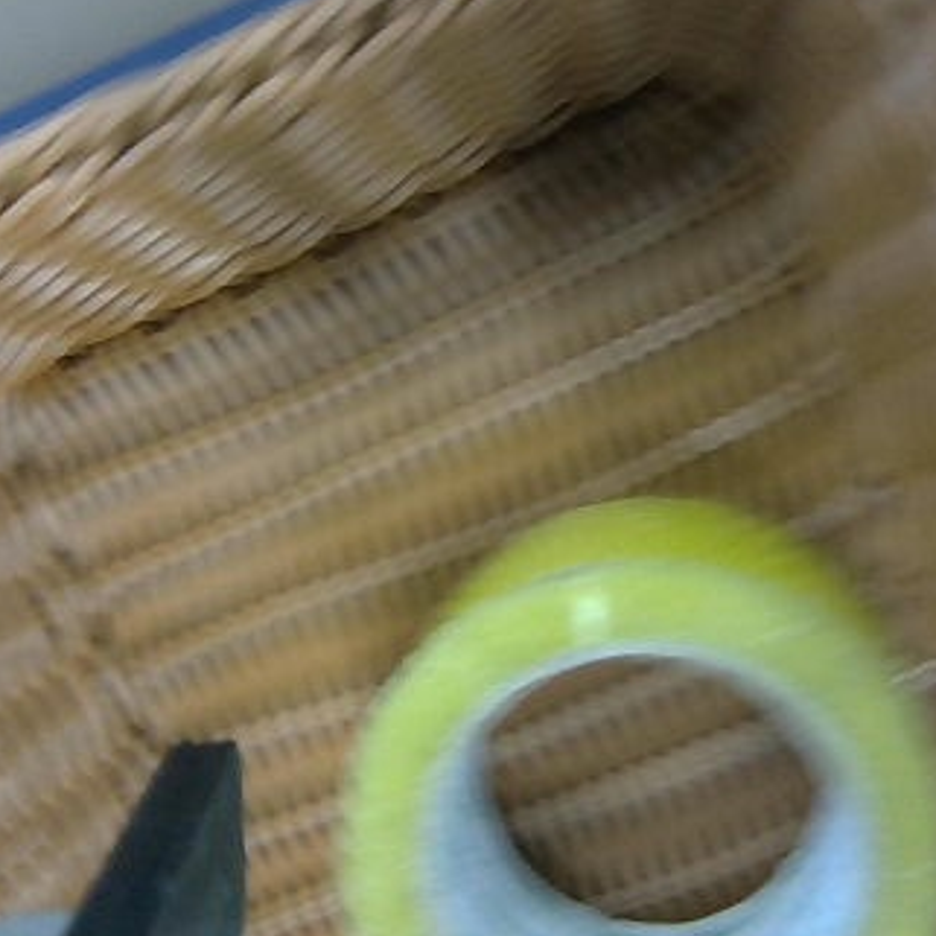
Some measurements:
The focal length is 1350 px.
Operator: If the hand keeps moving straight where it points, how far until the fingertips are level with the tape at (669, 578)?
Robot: 0.084 meters
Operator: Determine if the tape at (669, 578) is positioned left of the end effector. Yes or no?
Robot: no
